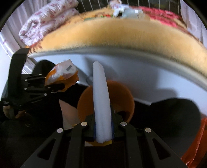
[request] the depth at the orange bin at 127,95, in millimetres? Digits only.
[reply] 330
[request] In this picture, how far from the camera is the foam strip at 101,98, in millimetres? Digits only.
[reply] 99
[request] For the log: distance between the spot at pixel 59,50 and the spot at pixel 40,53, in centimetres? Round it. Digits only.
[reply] 22
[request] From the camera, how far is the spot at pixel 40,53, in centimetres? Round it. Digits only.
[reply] 30
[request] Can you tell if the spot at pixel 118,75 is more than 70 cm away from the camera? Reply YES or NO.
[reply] NO
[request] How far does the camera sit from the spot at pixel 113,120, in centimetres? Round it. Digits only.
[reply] 8
